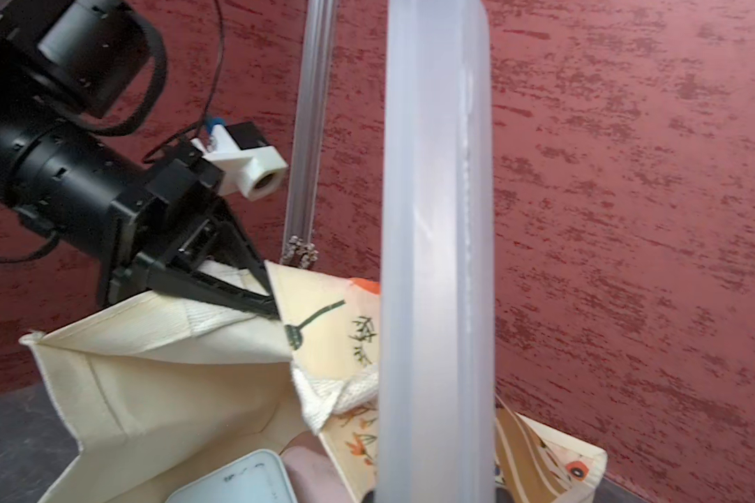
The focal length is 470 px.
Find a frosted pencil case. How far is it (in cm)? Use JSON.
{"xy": [435, 210], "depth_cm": 7.8}
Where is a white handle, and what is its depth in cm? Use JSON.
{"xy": [345, 391], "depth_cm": 22.2}
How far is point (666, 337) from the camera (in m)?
0.543
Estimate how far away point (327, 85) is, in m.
0.796
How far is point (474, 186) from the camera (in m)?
0.079
